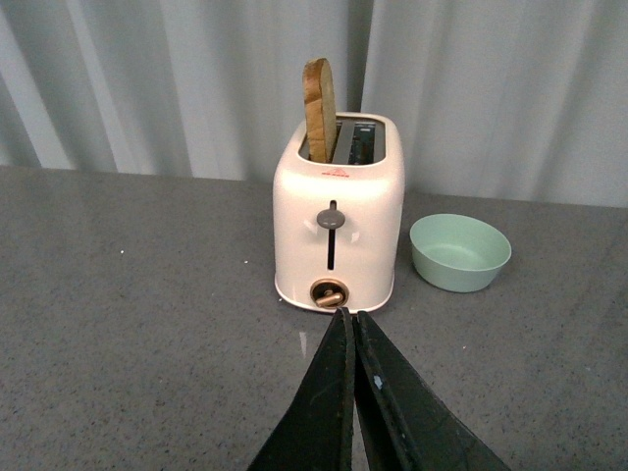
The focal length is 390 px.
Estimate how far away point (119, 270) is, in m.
0.501
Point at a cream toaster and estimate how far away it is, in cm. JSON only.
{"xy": [339, 236], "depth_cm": 35.8}
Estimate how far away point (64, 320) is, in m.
0.426
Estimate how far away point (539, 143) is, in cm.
61.4
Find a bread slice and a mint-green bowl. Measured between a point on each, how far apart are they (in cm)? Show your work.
Bread slice: pixel (319, 109), depth ≈ 38.4 cm
Mint-green bowl: pixel (460, 253), depth ≈ 52.9 cm
Offset across the image ≈ 24.2 cm
Depth offset = 52.9 - 38.4 = 14.5 cm
Total distance = sqrt(offset across the image^2 + depth offset^2) = sqrt(24.2^2 + 14.5^2) = 28.2 cm
